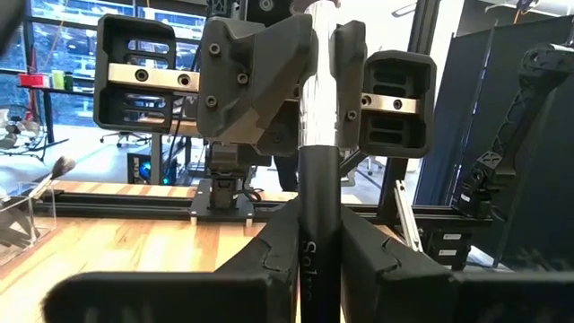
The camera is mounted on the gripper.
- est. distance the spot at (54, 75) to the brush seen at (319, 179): 4.42 m
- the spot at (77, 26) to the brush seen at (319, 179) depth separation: 3.63 m
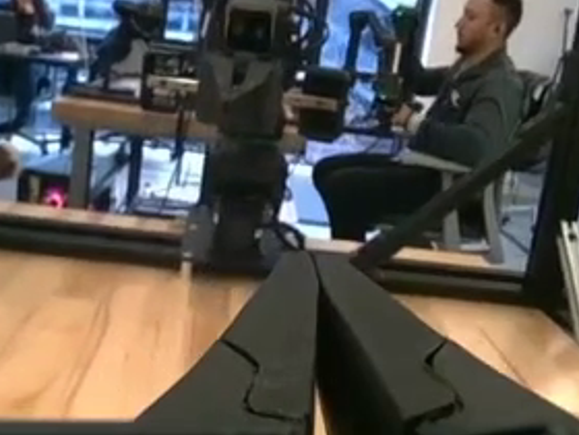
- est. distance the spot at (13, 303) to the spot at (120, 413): 0.20 m
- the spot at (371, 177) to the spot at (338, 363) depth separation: 2.10 m
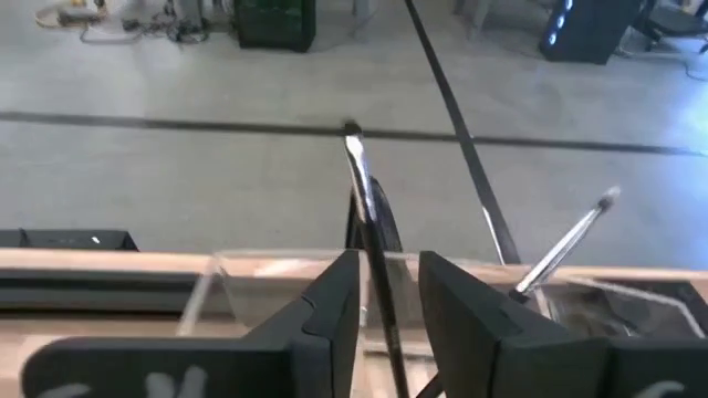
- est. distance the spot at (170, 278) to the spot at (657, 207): 2.01 m
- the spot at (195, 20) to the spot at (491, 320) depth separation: 2.41 m
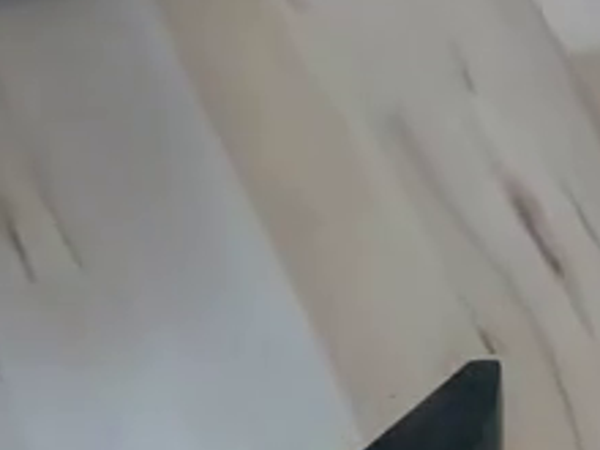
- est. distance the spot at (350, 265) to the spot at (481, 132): 0.07 m
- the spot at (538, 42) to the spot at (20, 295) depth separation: 0.09 m
